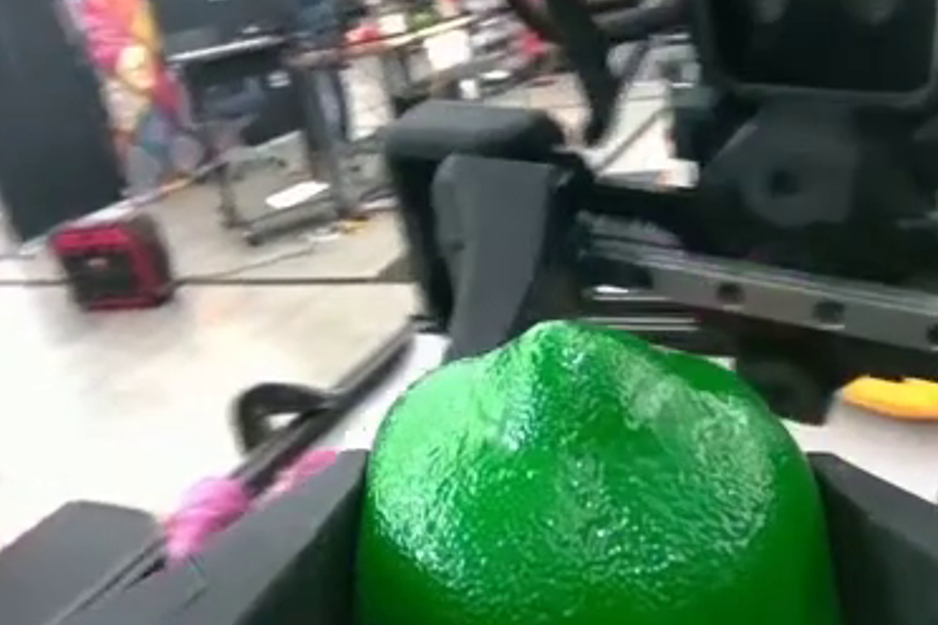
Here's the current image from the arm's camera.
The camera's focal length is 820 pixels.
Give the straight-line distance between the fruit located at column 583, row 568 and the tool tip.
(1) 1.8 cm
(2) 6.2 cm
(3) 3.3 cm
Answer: 3
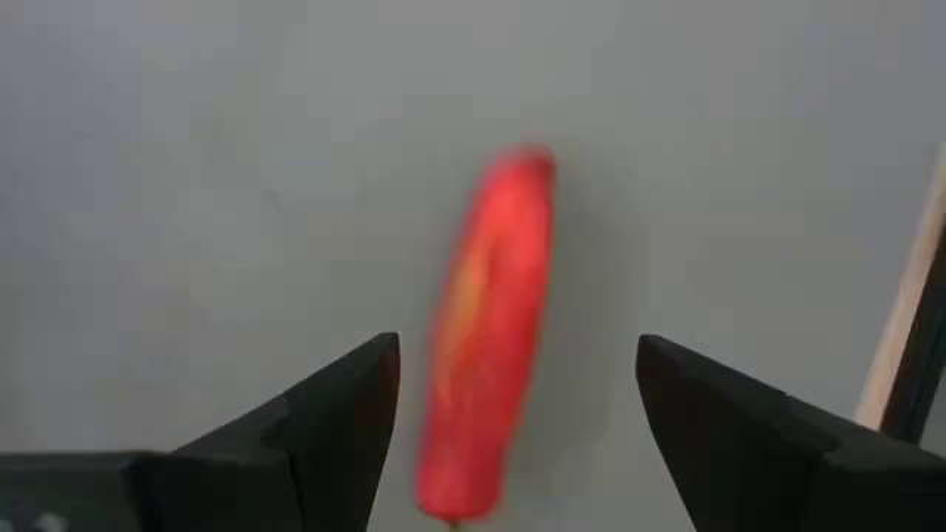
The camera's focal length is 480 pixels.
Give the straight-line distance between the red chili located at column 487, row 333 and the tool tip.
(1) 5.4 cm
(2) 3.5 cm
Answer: 2
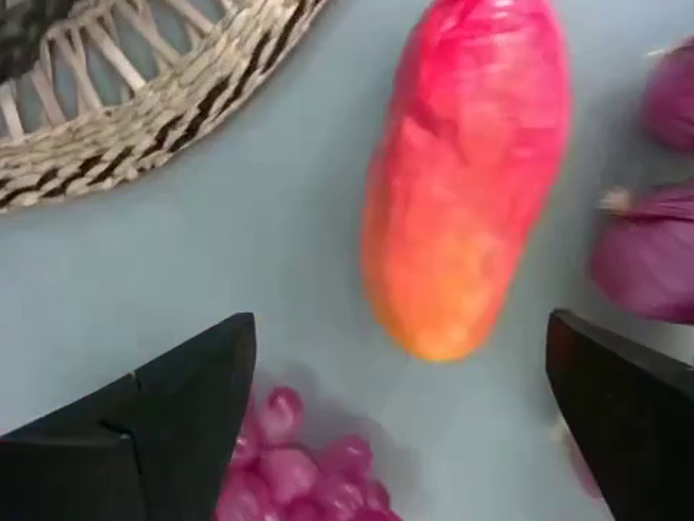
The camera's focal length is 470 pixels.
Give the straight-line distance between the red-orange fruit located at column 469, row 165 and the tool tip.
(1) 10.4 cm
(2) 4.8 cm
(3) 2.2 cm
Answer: 2
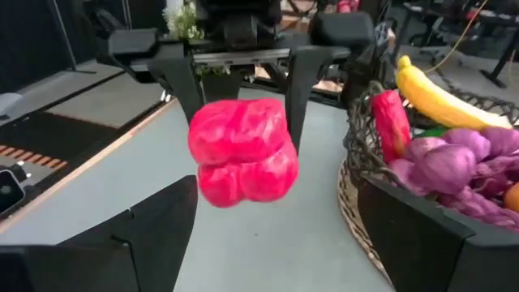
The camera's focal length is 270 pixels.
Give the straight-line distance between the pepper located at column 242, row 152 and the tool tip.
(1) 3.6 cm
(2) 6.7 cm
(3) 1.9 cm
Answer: 1
